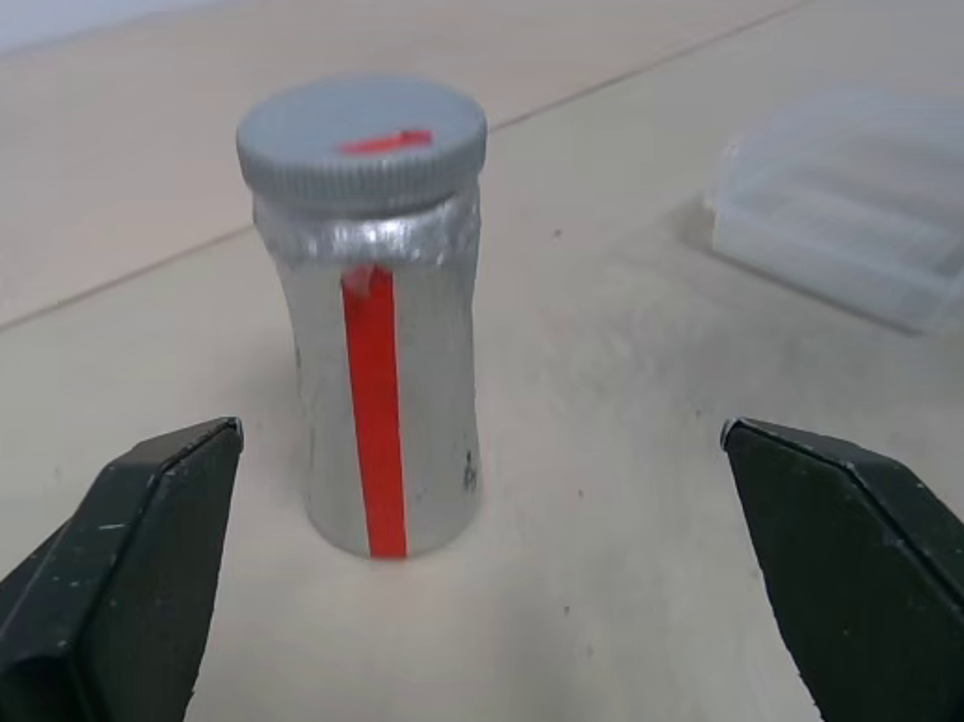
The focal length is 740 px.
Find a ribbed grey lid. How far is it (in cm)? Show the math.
Location: (343, 142)
Edge pixels: (237, 144), (484, 144)
Apparent span = 484 - 237 = 247 px
Real span ~ 4.7 cm
Distance = focal length * real span / apparent span = 740 * 4.7 / 247 = 14.1 cm
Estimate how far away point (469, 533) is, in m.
0.198
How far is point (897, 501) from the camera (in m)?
0.072
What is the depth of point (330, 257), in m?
0.140
